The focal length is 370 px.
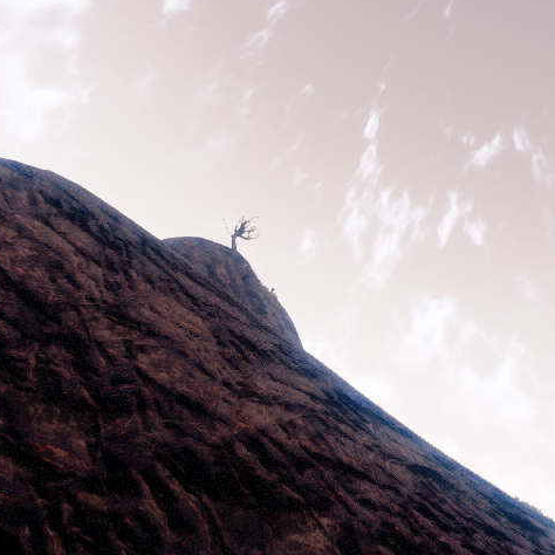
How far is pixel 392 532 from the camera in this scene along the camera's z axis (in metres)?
5.11

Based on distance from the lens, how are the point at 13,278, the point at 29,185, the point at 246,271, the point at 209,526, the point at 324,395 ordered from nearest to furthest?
the point at 209,526
the point at 13,278
the point at 324,395
the point at 29,185
the point at 246,271

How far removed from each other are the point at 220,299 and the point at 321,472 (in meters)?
6.66

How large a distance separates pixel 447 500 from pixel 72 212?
35.0 feet

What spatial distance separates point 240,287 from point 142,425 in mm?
20302

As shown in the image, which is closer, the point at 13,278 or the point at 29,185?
the point at 13,278

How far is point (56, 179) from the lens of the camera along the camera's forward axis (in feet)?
38.0

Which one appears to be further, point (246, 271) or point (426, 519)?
point (246, 271)

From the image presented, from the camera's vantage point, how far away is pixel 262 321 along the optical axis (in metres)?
12.5

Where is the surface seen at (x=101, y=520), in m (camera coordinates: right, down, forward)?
(-1.61, 2.23, 3.43)

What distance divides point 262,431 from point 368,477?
195 cm

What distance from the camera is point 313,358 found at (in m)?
11.6

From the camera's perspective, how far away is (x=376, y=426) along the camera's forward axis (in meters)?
8.52

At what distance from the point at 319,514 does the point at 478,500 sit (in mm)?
4618

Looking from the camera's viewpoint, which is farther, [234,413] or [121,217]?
[121,217]

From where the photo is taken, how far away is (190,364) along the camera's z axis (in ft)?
22.9

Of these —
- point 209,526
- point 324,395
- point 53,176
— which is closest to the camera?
point 209,526

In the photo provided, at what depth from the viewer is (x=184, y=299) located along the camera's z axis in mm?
9595

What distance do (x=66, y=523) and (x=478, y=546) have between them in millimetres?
5920

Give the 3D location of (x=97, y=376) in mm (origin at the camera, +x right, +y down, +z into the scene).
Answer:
(-2544, 1419, 5359)

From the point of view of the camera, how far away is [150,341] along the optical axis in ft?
23.0

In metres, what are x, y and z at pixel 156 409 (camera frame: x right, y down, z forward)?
(-1.73, 1.91, 5.39)

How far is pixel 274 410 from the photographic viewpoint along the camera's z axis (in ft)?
22.8
